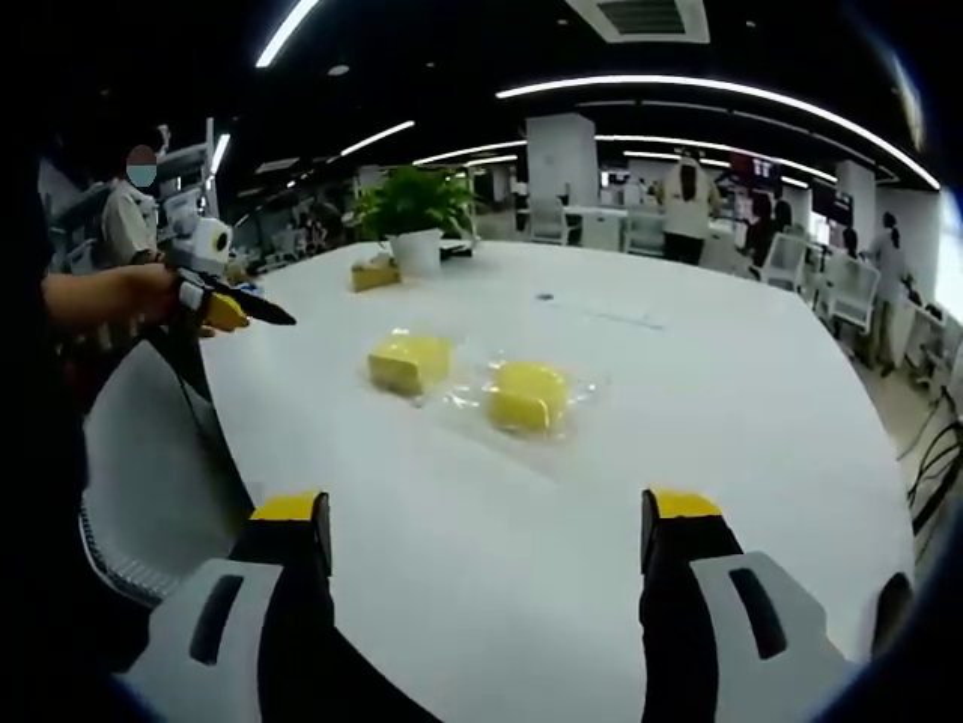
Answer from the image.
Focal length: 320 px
Compared with the yellow silicone block at (407,365), does the potted plant need the focus ring turned more toward infinity?
=> yes
With y measured upward from the image's bottom edge, which of the yellow silicone block at (407,365) or the potted plant comes first when sorting by y ascending?
=> the yellow silicone block
If a gradient fades the image to black at its bottom edge, which of the potted plant or the yellow silicone block at (407,365) would be dimmed more?
=> the yellow silicone block
In a depth map from this camera where larger values mean farther, would the yellow silicone block at (407,365) have a larger value than the potted plant?
=> no
